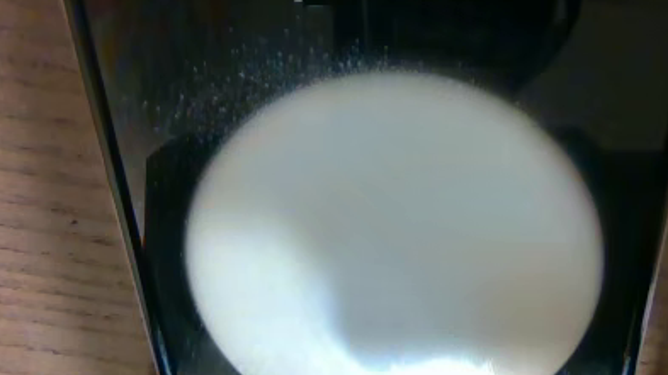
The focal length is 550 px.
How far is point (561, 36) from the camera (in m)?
0.061
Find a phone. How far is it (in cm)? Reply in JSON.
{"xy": [218, 21], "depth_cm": 6.1}
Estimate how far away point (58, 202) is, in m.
0.078
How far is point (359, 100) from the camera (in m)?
0.064
